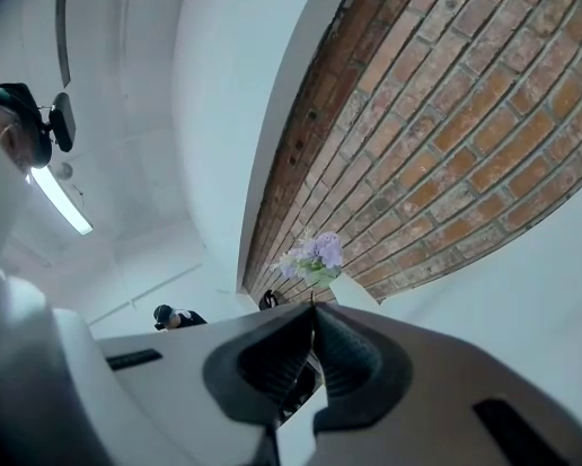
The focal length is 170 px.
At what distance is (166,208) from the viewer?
8.280 feet

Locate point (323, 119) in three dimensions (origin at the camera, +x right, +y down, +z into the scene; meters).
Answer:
(0.094, -0.355, 0.458)

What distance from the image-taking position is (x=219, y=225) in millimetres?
1386

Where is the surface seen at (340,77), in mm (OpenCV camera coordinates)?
(126, -433, 352)

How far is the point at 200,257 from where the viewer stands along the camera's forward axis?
8.905 ft

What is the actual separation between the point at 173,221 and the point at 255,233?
2504 mm

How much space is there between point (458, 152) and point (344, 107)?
1.043ft

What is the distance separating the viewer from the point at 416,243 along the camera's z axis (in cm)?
40.0

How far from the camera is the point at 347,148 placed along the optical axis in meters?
0.443

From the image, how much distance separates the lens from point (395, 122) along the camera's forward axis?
31.4 cm

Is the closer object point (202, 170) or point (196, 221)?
point (202, 170)

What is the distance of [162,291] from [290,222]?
2641mm

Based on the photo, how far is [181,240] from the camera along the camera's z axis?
2.749 meters

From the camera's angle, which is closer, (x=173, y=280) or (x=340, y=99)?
(x=340, y=99)

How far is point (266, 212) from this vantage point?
0.981m

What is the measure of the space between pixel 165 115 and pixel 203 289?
2375 mm

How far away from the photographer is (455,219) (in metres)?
0.297

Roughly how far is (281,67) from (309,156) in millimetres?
300

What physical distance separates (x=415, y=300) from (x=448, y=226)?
9.11 inches

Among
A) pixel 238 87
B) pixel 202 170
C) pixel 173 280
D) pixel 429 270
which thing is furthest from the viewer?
pixel 173 280

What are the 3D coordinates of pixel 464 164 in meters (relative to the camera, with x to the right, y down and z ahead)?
(0.365, -0.142, 0.237)

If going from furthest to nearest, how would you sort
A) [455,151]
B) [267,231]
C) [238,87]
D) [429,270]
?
1. [267,231]
2. [238,87]
3. [429,270]
4. [455,151]

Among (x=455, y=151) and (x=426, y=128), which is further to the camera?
(x=426, y=128)
